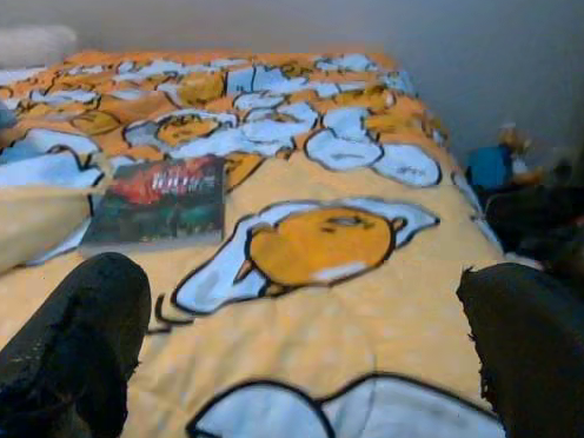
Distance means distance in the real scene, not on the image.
I want to know how far the point at [194, 249] is from the point at [31, 404].
Answer: The distance separating the point at [194, 249] and the point at [31, 404] is roughly 39.4 cm.
I need to know: is the point at [545, 386] over 4.3 cm from the camera?
Answer: Yep
What's the depth to the point at [194, 249]?
Answer: The camera sees the point at [194, 249] at a depth of 44.7 cm.
Which is farther out, the point at [31, 404] or the point at [491, 330]?
Answer: Of the point at [31, 404] and the point at [491, 330], the more remote from the camera is the point at [491, 330].
What's the camera depth reading for the point at [577, 331]?
Answer: The point at [577, 331] appears at a camera distance of 7.1 cm.
Tell me how far into the scene the point at [18, 205] sits, measured from the camera.
Answer: The camera is separated from the point at [18, 205] by 47.6 cm.
What's the spatial distance between the point at [545, 386] and the point at [18, 205]?
Answer: Going straight from the point at [545, 386] to the point at [18, 205] covers 51.1 cm.
